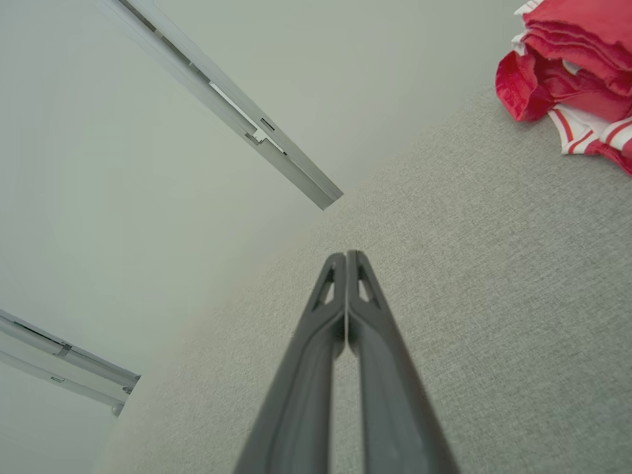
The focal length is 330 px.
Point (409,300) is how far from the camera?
9.5 inches
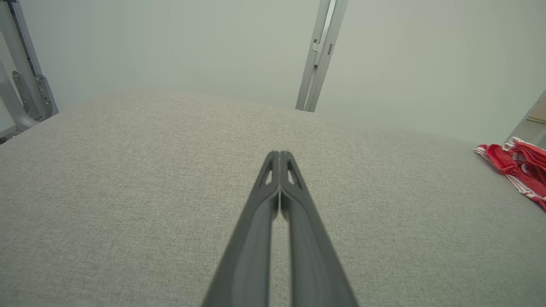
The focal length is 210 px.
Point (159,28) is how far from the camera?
27.0 inches
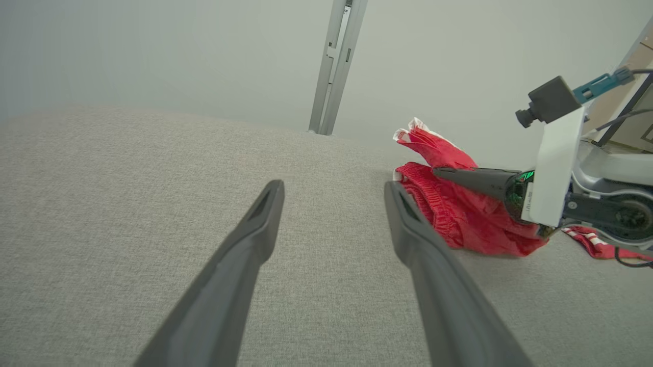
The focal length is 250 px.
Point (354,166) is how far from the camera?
15.4 inches
